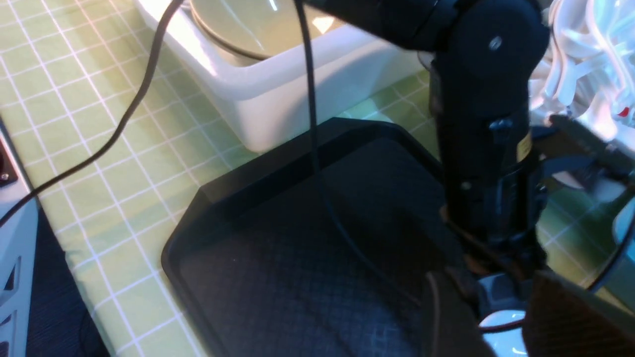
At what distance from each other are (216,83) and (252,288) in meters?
0.18

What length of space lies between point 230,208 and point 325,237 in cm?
9.4

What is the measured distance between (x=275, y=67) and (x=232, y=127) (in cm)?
12.3

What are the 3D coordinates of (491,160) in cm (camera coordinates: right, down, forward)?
(11.1, -1.5, 28.7)

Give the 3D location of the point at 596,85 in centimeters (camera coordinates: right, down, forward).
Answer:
(26.0, -9.2, 41.9)

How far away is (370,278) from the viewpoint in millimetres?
411

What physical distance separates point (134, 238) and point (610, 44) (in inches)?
18.63

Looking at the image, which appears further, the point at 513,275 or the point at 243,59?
the point at 243,59

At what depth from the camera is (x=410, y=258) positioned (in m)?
0.42

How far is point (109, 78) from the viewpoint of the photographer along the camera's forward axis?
0.52m

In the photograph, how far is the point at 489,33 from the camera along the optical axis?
234 millimetres

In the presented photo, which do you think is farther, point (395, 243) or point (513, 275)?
point (395, 243)

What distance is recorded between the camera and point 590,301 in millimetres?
100

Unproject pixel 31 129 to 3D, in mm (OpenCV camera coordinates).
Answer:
(-304, -59, 482)

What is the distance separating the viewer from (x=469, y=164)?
0.29 metres

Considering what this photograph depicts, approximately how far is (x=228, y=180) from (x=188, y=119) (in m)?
0.11

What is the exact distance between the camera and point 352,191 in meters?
0.46

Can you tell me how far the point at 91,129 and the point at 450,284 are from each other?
47.3 cm

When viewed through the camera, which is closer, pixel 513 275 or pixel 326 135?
pixel 513 275

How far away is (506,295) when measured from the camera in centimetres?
32.0

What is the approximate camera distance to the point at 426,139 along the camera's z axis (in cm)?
49.8
